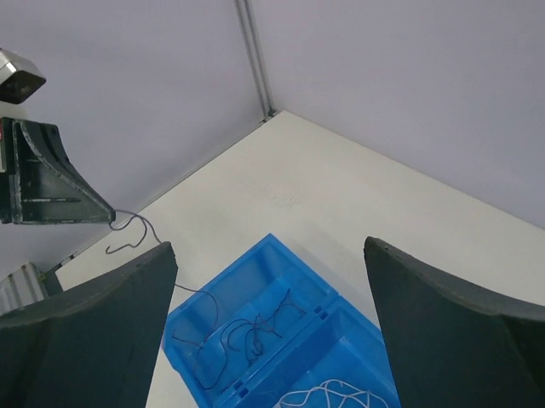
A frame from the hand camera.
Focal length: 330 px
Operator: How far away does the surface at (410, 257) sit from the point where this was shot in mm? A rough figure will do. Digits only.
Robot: 118
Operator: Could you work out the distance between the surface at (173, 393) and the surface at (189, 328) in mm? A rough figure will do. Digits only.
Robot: 106
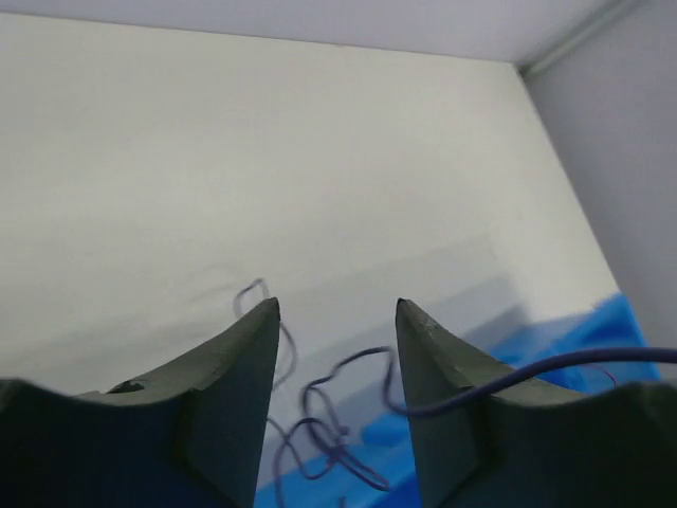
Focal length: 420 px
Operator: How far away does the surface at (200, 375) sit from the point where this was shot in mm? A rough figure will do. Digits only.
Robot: 80
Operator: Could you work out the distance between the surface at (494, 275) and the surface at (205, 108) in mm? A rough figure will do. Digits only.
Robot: 367
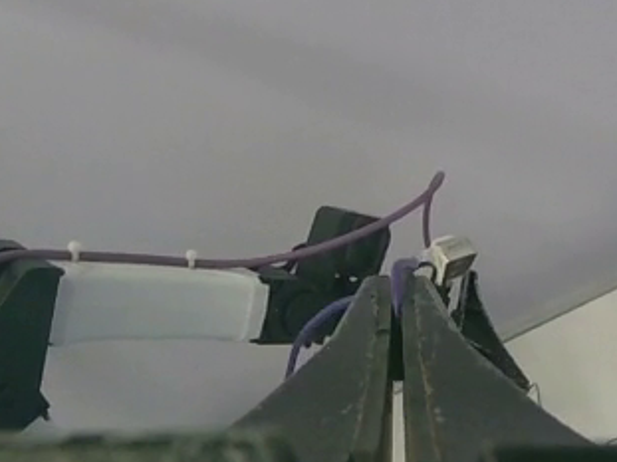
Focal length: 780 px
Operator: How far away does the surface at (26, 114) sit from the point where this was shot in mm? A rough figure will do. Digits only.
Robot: 769
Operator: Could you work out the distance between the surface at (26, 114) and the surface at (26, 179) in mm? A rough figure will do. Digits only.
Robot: 68
